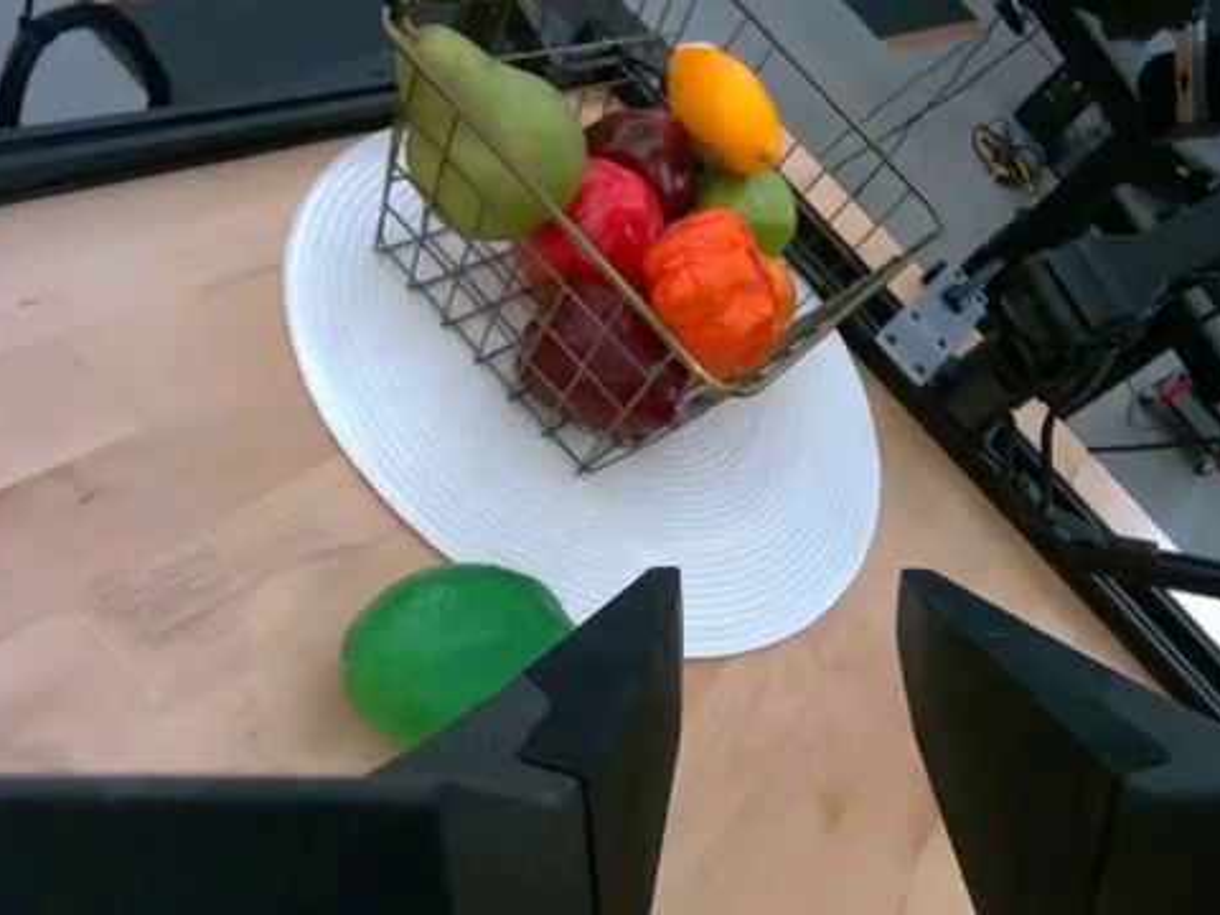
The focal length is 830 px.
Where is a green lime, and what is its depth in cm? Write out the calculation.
Position in the image: (458, 626)
Edges: (352, 703), (529, 579)
Size in the image = sqrt((529 - 352)^2 + (703 - 579)^2) = 216 px
Real size ≈ 7.2 cm
Depth = focal length * real size / size in the image = 830 * 7.2 / 216 = 27.7 cm
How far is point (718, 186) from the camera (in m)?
0.499
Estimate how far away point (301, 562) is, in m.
0.322
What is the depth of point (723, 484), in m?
0.467
